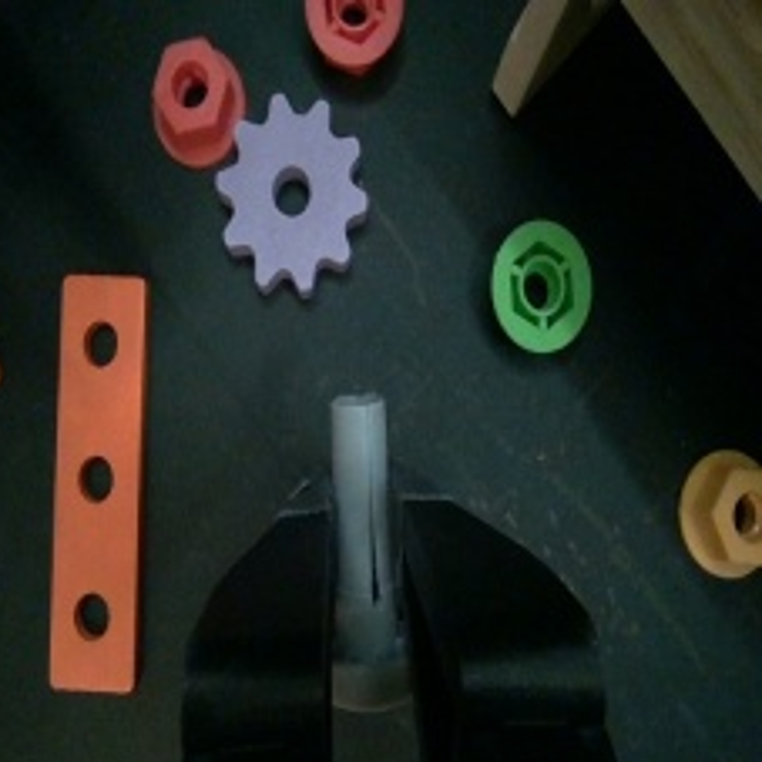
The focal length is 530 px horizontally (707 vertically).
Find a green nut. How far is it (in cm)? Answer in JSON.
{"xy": [542, 283], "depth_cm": 19.4}
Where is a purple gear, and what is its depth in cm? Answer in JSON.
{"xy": [300, 196], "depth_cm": 20.5}
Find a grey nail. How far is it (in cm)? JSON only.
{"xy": [357, 505], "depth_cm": 11.9}
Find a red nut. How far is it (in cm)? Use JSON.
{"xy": [199, 95], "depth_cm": 20.7}
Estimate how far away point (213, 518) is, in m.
0.200
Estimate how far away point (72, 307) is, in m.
0.201
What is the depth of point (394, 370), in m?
0.199
